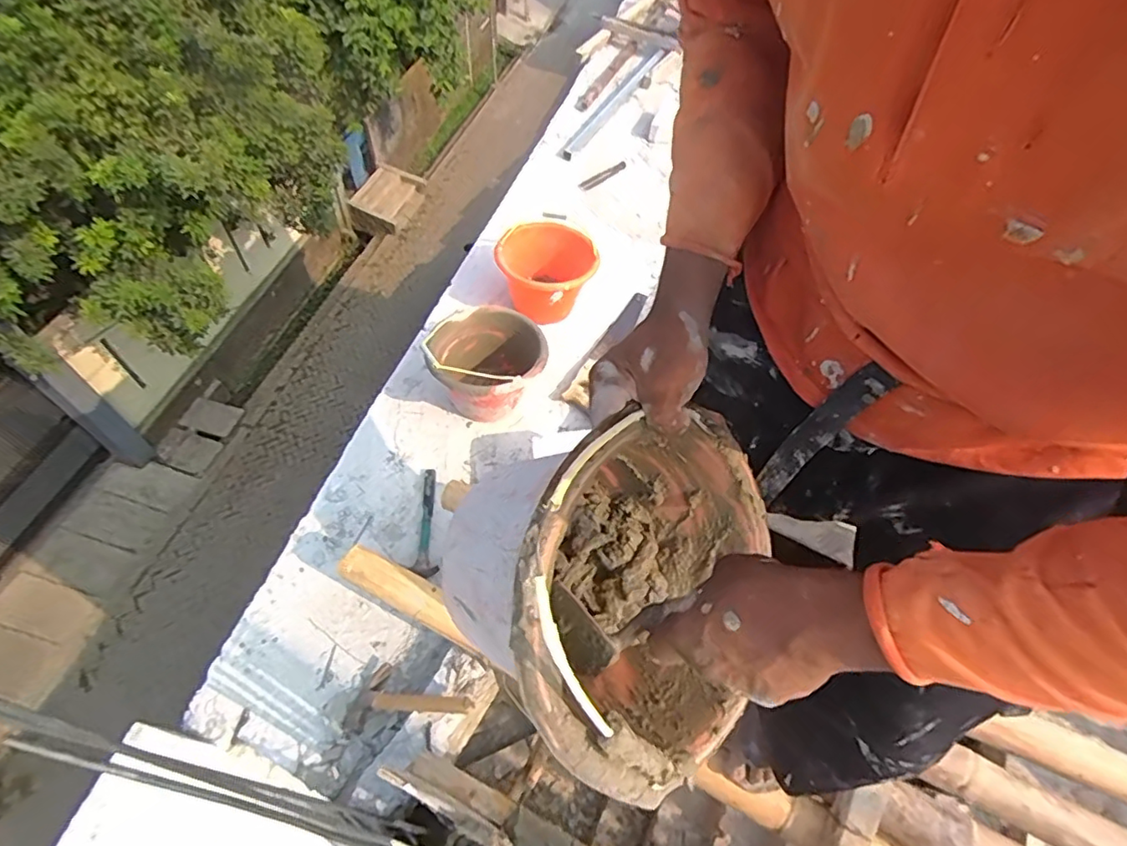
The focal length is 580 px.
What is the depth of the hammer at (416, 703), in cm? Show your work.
Edges: (342, 725), (472, 701)
Real size across the view ~ 24.7 cm
Size in pixels = sqrt((472 - 342)**2 + (725 - 701)**2) = 132 px
Depth = focal length * real size / size in pixels = 580 * 24.7 / 132 = 108.5 cm
